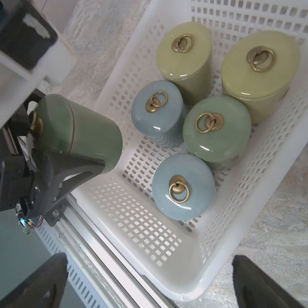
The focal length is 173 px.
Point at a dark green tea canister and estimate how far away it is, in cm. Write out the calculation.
Position in the image: (85, 133)
Edges: (42, 128), (122, 139)
Apparent size = √((122 − 42)² + (139 − 128)²) = 81 px
Physical size ≈ 9.4 cm
Depth = focal length × physical size / apparent size = 173 × 9.4 / 81 = 20.1 cm
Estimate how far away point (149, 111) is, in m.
0.25
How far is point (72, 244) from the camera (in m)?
0.40
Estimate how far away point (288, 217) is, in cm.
24.5
